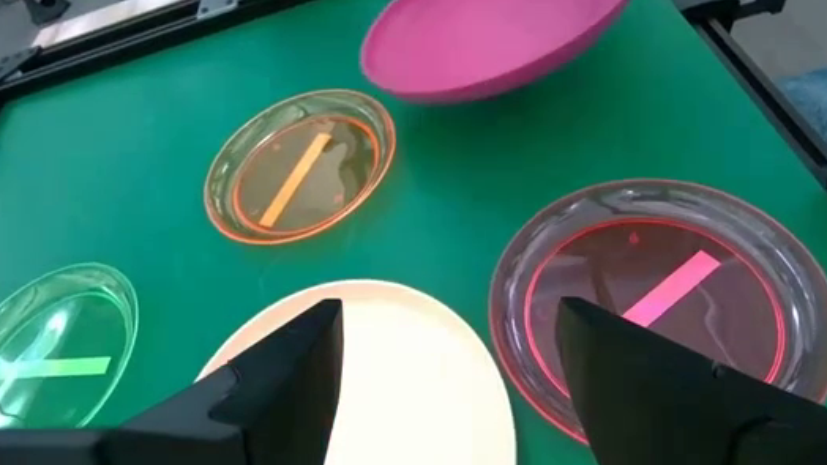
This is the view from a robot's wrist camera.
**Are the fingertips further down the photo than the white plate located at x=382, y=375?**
No.

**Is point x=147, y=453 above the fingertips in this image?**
No.

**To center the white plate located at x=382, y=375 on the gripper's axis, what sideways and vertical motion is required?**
It's 2.0 cm to the left and 10.9 cm down in the gripper's frame.

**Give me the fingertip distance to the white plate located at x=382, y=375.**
My estimate: 17.8 cm.

